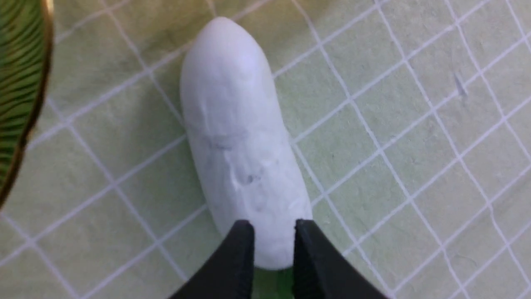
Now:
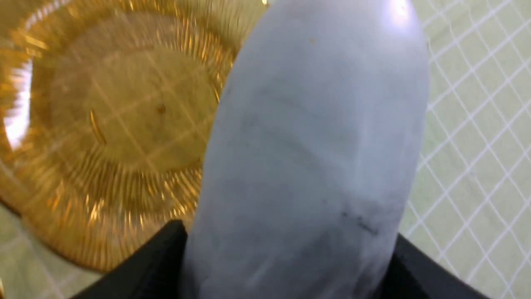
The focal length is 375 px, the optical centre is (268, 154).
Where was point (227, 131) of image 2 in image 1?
moved
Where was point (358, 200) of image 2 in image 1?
moved
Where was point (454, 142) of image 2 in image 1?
out of view
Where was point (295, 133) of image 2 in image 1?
moved
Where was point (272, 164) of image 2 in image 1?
moved
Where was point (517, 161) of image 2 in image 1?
out of view
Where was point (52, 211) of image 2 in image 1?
out of view
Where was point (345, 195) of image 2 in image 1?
moved
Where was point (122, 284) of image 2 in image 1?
on the gripper
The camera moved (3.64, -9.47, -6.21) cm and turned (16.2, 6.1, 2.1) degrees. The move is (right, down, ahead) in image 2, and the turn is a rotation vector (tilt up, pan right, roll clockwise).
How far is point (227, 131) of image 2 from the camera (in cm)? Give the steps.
Match in image 1: it moved, so can't triangulate
Depth by eye ≈ 8.6 cm
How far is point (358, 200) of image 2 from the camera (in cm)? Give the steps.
Match in image 1: it moved, so can't triangulate
Depth by eye ≈ 8.4 cm
